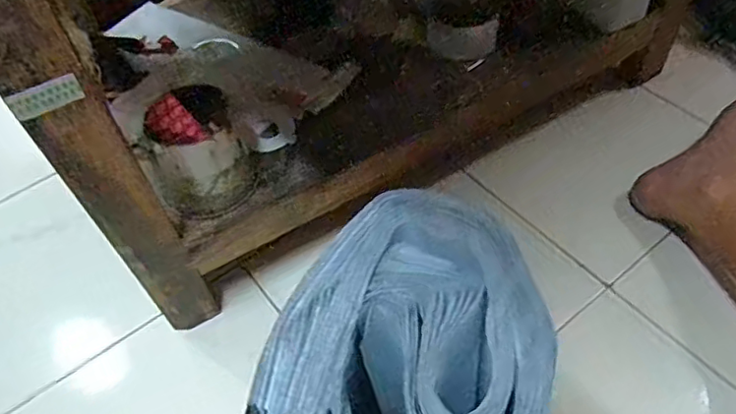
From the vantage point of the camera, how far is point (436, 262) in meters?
0.306

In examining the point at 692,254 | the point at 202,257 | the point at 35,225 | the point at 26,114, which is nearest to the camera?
the point at 26,114

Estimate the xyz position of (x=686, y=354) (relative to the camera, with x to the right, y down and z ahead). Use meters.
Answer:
(0.328, 0.152, 0.616)

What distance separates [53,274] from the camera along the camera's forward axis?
819 mm

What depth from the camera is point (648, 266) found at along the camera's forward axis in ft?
2.197

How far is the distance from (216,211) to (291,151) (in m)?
0.112

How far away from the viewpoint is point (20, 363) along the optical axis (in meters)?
0.741

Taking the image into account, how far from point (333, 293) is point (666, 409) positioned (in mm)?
443

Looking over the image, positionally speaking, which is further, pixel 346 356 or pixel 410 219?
pixel 410 219

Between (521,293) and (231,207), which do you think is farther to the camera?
(231,207)

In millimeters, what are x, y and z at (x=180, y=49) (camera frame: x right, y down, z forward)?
(-237, -199, 758)

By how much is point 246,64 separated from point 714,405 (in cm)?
62.0

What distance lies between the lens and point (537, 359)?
268mm

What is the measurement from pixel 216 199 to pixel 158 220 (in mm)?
66

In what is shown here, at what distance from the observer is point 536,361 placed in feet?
0.877

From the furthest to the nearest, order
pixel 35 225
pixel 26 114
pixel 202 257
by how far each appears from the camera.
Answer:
pixel 35 225 → pixel 202 257 → pixel 26 114

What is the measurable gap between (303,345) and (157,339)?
47.3 cm

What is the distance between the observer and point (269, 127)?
0.657 metres

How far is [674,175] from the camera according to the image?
0.686m

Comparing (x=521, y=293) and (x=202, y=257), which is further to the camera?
(x=202, y=257)

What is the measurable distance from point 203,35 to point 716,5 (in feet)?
2.367

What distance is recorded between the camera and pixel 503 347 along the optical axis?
0.896ft

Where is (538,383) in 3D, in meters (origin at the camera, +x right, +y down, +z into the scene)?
(0.075, 0.077, 0.262)
